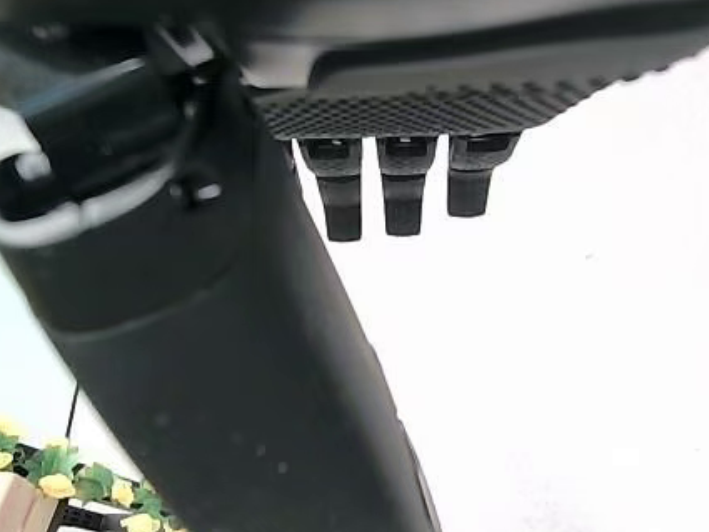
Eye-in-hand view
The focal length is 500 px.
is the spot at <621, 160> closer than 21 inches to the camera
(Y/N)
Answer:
N
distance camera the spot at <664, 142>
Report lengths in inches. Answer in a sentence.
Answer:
The z-distance from the camera to the spot at <664, 142> is 28.9 inches.
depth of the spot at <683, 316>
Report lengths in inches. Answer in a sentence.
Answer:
The spot at <683, 316> has a depth from the camera of 23.9 inches.
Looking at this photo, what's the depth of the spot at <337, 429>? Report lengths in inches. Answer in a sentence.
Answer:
Seen from the camera, the spot at <337, 429> lies at a depth of 3.0 inches.
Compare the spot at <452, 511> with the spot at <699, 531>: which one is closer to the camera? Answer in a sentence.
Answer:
The spot at <452, 511> and the spot at <699, 531> differ in depth, and the closer of them is the spot at <699, 531>.
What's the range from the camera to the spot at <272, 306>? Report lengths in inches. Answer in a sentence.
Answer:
The camera sees the spot at <272, 306> at a depth of 2.6 inches.
